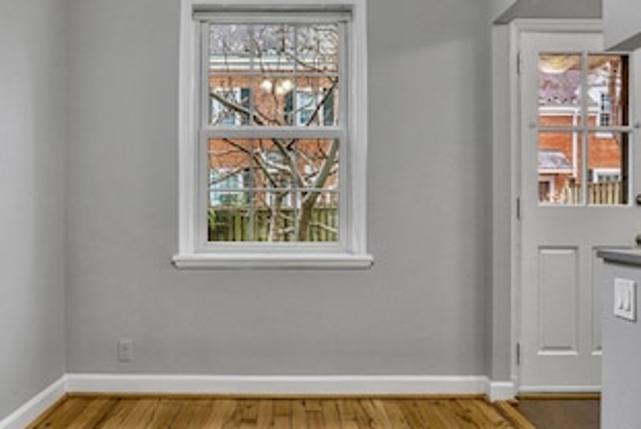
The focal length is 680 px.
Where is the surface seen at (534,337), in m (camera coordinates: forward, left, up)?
(3.95, -1.22, -0.70)

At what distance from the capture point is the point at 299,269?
151 inches

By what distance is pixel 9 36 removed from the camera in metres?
3.01

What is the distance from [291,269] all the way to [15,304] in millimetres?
1469

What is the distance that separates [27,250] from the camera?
10.7ft

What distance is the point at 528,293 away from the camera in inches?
155

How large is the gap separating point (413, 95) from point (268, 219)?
3.57ft

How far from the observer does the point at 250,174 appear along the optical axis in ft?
13.0

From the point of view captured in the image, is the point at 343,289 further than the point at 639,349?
Yes

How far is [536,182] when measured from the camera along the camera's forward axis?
3.94 meters

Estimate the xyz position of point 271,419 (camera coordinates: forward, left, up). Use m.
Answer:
(3.41, 0.25, -1.04)

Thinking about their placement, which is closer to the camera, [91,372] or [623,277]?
[623,277]

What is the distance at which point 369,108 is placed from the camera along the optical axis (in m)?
3.85

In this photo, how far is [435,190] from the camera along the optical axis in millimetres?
3883

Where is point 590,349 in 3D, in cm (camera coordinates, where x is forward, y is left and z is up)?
(397, -155, -78)

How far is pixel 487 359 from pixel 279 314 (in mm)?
1209

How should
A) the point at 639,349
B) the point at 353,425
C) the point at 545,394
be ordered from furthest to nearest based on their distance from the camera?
the point at 545,394, the point at 353,425, the point at 639,349

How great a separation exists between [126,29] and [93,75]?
0.32 meters

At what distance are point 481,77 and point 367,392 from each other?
190cm

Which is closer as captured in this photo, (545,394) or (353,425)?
(353,425)

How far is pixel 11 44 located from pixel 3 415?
168 centimetres

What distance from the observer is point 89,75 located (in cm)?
379

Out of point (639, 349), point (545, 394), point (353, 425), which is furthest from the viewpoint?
point (545, 394)
